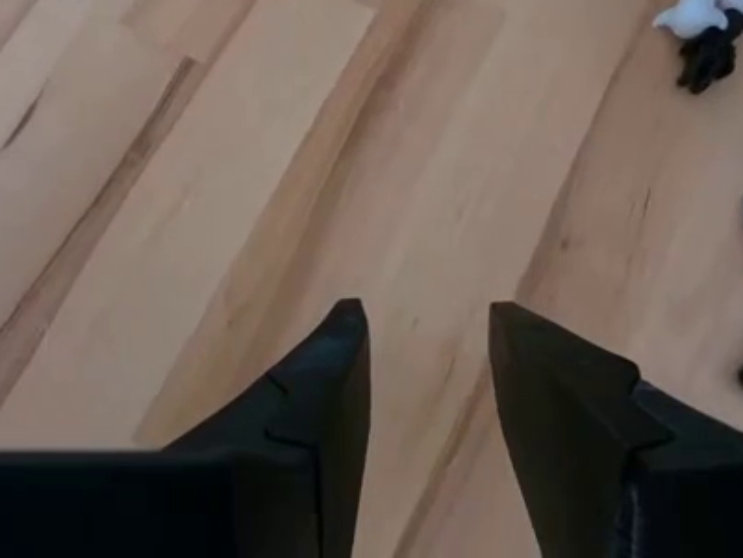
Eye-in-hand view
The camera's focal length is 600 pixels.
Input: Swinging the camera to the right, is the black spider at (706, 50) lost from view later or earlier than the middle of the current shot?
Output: Later
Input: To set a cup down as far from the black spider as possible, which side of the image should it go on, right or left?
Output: Left
